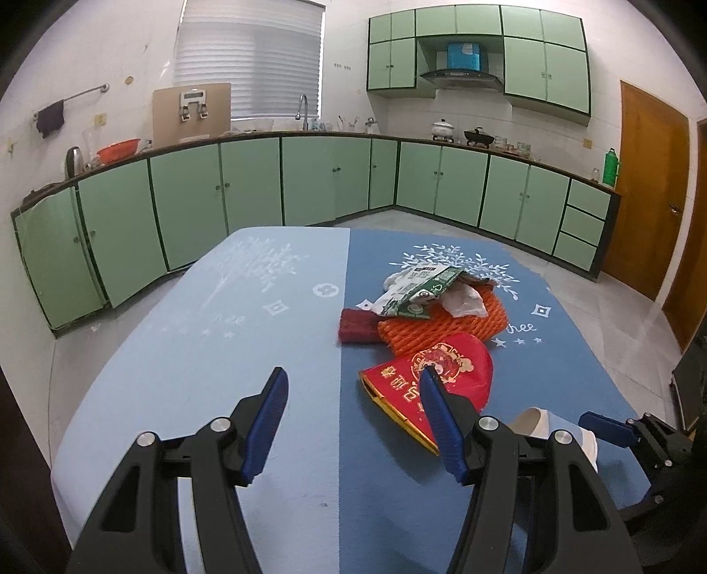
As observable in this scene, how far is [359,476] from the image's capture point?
14.6 cm

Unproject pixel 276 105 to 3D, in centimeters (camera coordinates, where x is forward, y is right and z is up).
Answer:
(177.6, -65.0, 164.9)

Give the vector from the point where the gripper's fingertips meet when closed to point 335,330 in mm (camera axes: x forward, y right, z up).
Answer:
(142, -19, 5)

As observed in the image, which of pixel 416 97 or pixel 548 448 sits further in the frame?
pixel 416 97

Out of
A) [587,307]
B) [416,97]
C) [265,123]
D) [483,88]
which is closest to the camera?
[587,307]

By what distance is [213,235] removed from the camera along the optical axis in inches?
57.42

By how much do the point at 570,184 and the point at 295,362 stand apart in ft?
7.478

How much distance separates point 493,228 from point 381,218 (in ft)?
3.358

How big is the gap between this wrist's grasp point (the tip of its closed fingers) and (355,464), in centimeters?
7.6

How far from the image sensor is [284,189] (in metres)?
1.692

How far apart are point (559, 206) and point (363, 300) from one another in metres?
2.151

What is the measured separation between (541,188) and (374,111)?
2.001 m

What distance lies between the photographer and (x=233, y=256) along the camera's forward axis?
414mm

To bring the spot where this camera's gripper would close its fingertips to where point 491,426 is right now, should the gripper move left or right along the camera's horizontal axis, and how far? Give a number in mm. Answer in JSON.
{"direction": "right", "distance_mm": 42}

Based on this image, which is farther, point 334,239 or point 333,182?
point 333,182

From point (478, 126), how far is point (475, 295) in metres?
2.829

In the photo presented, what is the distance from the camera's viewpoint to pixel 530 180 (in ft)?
5.428

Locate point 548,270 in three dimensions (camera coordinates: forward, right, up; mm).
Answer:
(1642, 1462, 228)

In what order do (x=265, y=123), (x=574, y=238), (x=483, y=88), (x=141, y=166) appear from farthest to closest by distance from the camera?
(x=483, y=88), (x=574, y=238), (x=265, y=123), (x=141, y=166)

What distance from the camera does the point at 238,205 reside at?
1500mm

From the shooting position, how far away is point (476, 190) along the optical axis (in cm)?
202.9

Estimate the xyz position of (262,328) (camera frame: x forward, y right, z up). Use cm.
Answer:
(27.0, -9.5, -2.9)

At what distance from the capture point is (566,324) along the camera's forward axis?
27.6 cm

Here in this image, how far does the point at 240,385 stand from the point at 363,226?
2077mm

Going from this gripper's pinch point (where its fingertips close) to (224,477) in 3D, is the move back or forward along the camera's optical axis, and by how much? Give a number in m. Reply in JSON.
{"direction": "back", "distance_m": 0.080}

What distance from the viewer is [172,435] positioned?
0.152 meters
